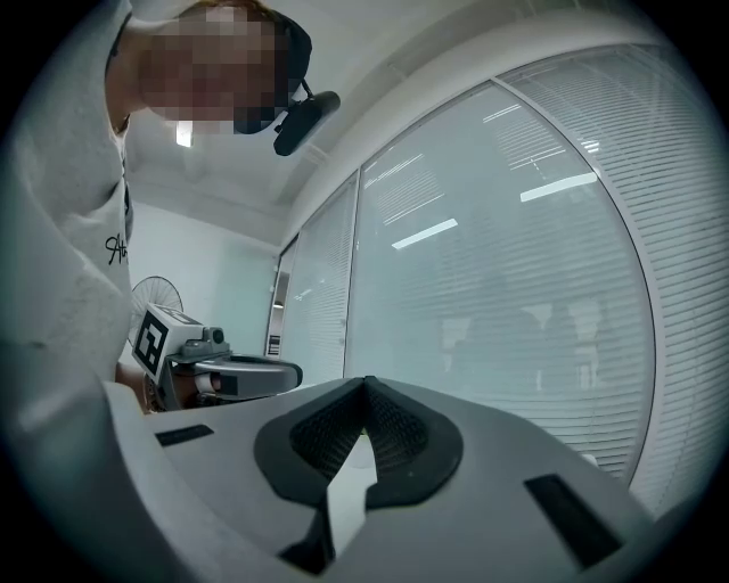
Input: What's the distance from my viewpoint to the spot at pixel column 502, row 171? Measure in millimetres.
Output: 414
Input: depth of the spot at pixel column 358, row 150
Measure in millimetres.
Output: 1292
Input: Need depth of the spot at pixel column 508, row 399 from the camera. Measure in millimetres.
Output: 316
